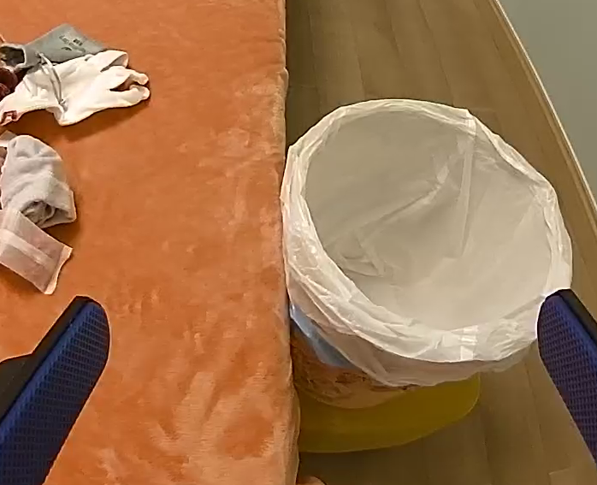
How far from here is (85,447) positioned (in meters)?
0.30

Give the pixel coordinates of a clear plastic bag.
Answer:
[19,242]

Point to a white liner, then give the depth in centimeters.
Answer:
(422,242), 58.8 centimeters

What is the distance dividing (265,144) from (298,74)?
82.3 centimetres

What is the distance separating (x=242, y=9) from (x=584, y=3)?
1.00 metres

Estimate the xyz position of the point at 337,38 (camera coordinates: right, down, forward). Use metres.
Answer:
(0.102, -0.541, 1.336)

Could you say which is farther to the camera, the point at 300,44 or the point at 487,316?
the point at 300,44

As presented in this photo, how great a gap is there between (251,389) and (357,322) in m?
0.09

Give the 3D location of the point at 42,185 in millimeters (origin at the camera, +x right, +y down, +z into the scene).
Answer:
(-180, -34, 341)

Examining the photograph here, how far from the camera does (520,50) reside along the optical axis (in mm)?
1376

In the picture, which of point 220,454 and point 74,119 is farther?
point 74,119

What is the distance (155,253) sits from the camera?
38.3 cm

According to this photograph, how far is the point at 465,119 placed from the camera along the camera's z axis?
1.570 ft

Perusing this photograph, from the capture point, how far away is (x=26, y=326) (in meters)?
0.33

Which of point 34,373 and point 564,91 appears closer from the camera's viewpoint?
point 34,373

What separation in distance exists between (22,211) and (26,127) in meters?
0.12

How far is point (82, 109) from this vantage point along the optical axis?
16.47 inches

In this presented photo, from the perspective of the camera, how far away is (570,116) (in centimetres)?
118.0

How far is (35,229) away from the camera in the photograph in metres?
0.34
